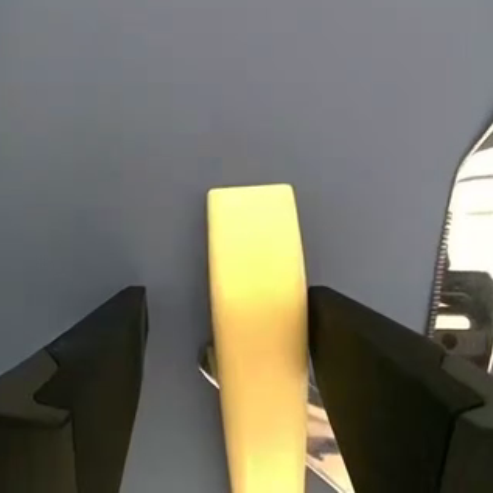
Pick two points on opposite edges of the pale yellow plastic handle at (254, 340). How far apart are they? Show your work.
Actual size ≈ 1.8 cm
Edge pixels: (215, 342), (307, 338)
Apparent size = √((307 - 215)² + (342 - 338)²) = 92 px
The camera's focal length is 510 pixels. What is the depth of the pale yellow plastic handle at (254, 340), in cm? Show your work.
Depth = focal length · actual size / apparent size = 510 · 1.8 / 92 = 10.0 cm
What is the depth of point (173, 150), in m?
0.105
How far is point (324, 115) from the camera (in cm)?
10.9
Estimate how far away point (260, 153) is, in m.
0.108
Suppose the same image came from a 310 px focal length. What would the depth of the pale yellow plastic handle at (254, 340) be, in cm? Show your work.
Depth = focal length · actual size / apparent size = 310 · 1.8 / 92 = 6.1 cm
